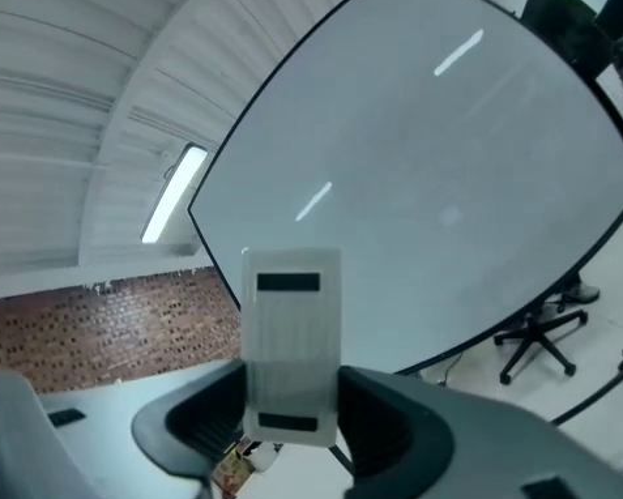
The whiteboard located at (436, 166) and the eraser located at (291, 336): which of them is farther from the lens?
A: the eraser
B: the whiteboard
B
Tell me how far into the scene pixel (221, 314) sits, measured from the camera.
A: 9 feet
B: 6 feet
A
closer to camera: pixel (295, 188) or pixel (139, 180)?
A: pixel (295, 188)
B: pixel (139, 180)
A
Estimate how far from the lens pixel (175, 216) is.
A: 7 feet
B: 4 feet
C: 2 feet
A
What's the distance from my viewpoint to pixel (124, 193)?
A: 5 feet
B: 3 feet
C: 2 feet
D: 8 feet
A
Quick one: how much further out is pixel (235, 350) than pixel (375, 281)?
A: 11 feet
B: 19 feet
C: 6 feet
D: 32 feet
C
